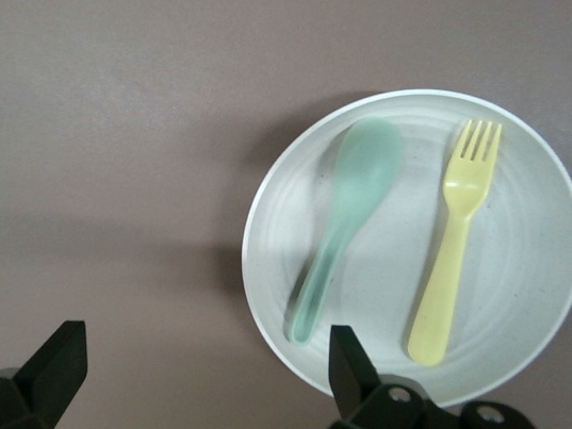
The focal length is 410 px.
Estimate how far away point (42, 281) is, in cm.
27.8
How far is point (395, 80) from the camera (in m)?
0.253
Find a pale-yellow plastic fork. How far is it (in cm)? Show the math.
Position in the image: (456, 241)
Edges: (421, 364), (482, 120)
Span in pixels = √((482 − 421)² + (364 − 120)²) = 252 px
True span ≈ 16.1 cm
Distance from the camera = focal length × true span / span in pixels = 410 × 16.1 / 252 = 26.2 cm
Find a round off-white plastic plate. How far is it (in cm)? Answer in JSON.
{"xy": [409, 246], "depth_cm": 26.7}
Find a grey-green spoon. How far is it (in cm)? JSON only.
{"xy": [345, 221], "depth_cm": 25.2}
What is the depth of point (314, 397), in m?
0.286
